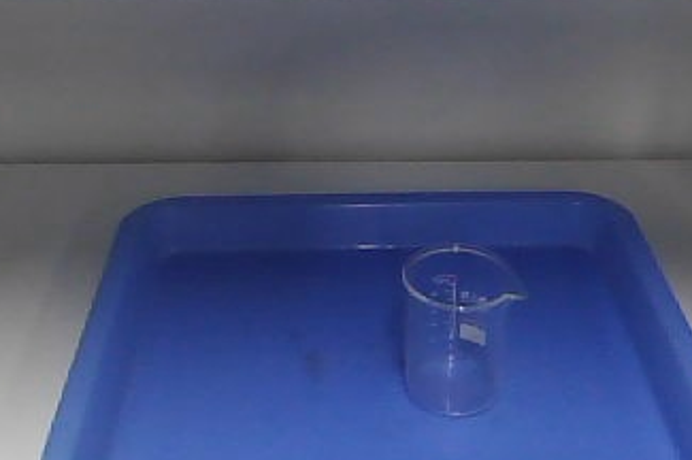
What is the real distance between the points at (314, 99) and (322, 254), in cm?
15.6
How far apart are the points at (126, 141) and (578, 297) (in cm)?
36.9
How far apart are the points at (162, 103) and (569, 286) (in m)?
0.34
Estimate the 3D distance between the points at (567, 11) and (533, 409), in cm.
32.5
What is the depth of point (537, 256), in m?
0.69
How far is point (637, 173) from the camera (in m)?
0.79
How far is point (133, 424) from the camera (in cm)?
54.6
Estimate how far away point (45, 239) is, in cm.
71.3
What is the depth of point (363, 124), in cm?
81.5
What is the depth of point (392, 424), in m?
0.55
